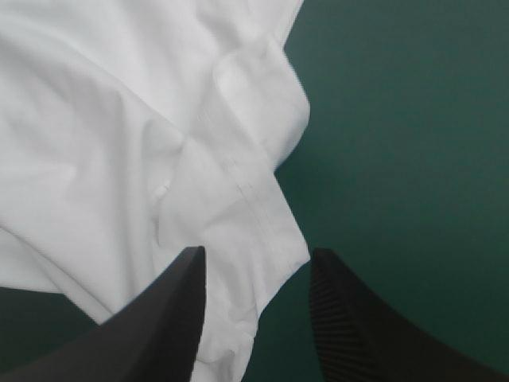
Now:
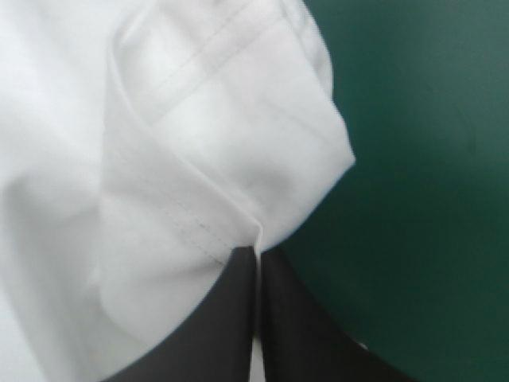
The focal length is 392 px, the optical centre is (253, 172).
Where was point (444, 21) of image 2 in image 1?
[339, 85]
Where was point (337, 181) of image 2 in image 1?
[289, 155]
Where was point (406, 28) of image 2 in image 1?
[324, 85]
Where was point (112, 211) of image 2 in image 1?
[172, 157]
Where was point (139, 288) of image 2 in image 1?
[181, 201]
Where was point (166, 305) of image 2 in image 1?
[195, 212]
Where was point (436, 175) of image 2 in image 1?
[335, 155]
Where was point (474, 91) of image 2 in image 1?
[351, 116]
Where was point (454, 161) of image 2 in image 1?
[343, 148]
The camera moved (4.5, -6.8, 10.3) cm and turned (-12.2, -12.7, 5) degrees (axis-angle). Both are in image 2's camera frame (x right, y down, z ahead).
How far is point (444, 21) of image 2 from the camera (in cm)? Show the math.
In image 1: (339, 85)
Lens distortion: small
With the camera's turn undone = (339, 85) rotated by (12.2, 12.7, -5) degrees = (434, -33)
Shift in y = -33 - 21 = -54 px
Pixels from centre = -33 - 172 = -205 px
Depth = (focal length * move down - pixels from centre * move ahead) / shift = (392 * (-6.8) - (-205) * 10.3) / (-54) = (-2665.6 - (-2111.5)) / (-54) = -554.1 / (-54) = 10.3 cm
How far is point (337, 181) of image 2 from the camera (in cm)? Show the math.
In image 1: (289, 155)
Lens distortion: small
With the camera's turn undone = (289, 155) rotated by (12.2, 12.7, -5) degrees = (377, 59)
Shift in y = 59 - 181 = -122 px
Pixels from centre = 59 - 172 = -113 px
Depth = (focal length * move down - pixels from centre * move ahead) / shift = (392 * (-6.8) - (-113) * 10.3) / (-122) = (-2665.6 - (-1163.9)) / (-122) = -1501.7 / (-122) = 12.3 cm
